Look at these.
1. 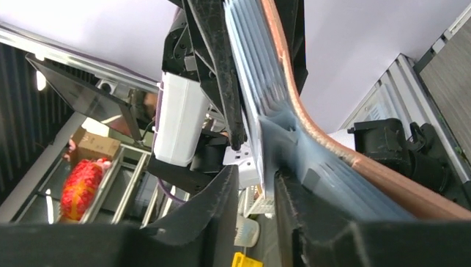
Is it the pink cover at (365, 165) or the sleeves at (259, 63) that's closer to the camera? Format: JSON {"answer": "pink cover"}
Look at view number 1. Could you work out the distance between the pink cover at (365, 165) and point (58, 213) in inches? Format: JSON {"answer_in": 181.3}
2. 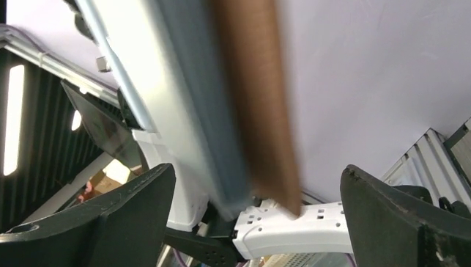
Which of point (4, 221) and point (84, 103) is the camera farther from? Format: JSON {"answer": "point (4, 221)"}
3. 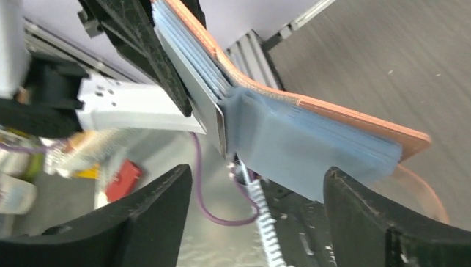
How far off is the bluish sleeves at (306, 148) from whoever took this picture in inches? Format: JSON {"answer_in": 5.4}
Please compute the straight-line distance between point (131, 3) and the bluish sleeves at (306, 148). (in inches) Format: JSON {"answer_in": 4.5}
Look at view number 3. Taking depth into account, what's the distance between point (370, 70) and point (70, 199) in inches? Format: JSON {"answer_in": 112.8}
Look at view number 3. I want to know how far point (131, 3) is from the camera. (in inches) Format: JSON {"answer_in": 6.4}
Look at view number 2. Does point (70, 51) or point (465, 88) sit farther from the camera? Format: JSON {"answer": "point (70, 51)"}
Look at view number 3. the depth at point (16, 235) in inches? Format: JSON {"answer_in": 125.6}
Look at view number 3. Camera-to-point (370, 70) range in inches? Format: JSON {"answer_in": 19.9}
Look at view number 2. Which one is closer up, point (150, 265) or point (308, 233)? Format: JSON {"answer": "point (150, 265)"}
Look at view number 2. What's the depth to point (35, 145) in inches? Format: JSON {"answer_in": 130.2}
